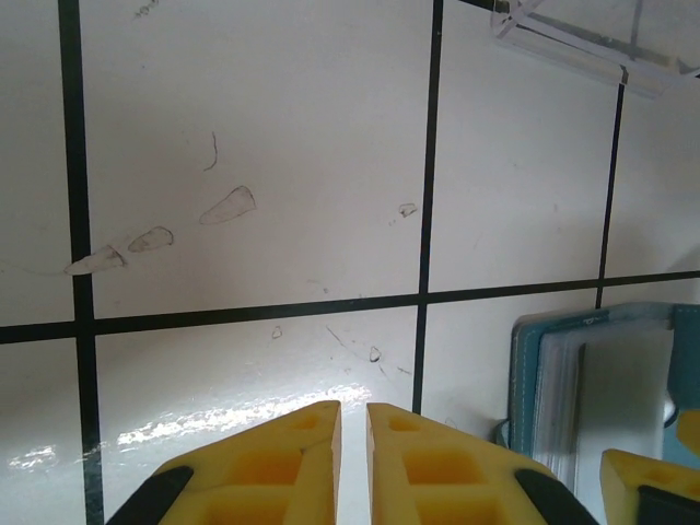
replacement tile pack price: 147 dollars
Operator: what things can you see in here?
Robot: there are white tiles with dark grout lines, yellow gripper fingers, a clear plastic container and a teal case or holder with clear sleeves.
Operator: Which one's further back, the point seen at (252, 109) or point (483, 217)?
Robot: point (483, 217)
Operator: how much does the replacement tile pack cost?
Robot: the replacement tile pack costs 147 dollars.
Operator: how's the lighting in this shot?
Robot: a bit dim, with some bright glare
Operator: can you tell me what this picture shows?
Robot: it's a view past yellow gripper fingers at a scuffed, white tiled surface, with a couple of items along the right side.
